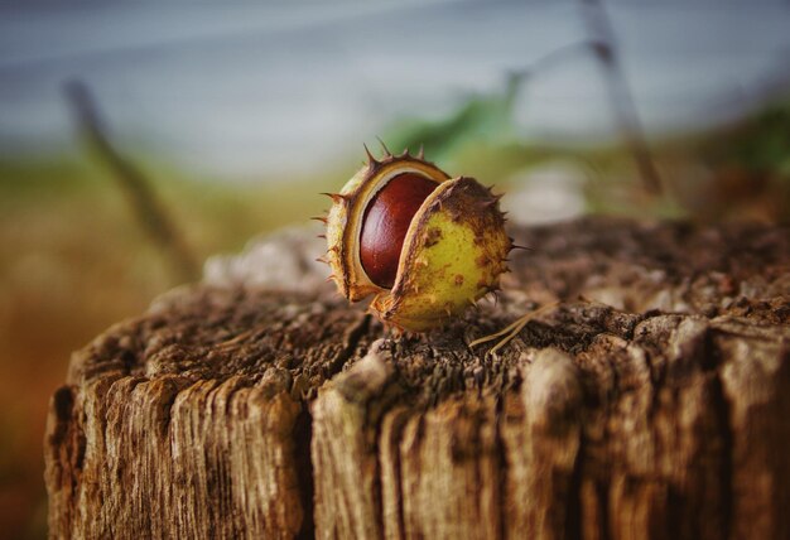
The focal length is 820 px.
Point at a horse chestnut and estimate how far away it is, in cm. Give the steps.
Pixel: (415, 241)
Opposite edges: (330, 210), (501, 273)
Size in the image = √((501 − 330)² + (273 − 210)²) = 182 px
Physical size ≈ 5.0 cm
Distance = focal length × physical size / size in the image = 820 × 5.0 / 182 = 22.5 cm
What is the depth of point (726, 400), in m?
0.19
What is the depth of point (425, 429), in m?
0.19
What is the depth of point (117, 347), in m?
0.23
